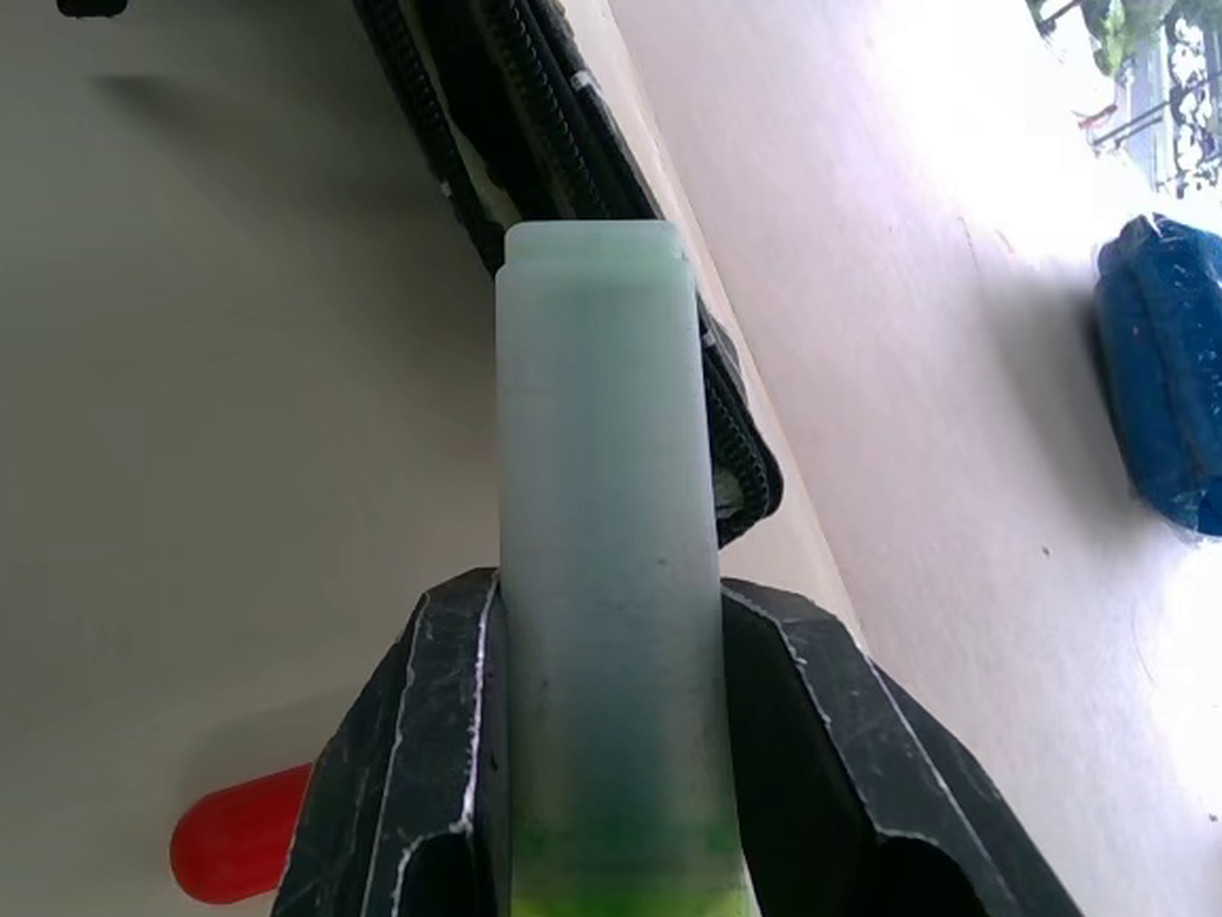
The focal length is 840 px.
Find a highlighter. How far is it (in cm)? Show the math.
Position in the image: (604, 574)
Opposite edges: (506, 622), (720, 616)
Size in the image = sqrt((720 - 506)**2 + (622 - 616)**2) = 214 px
Physical size ~ 2.1 cm
Depth = focal length * physical size / size in the image = 840 * 2.1 / 214 = 8.2 cm
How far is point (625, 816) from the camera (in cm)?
7.7
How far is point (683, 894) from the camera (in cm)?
7.5
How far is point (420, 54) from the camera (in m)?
0.126
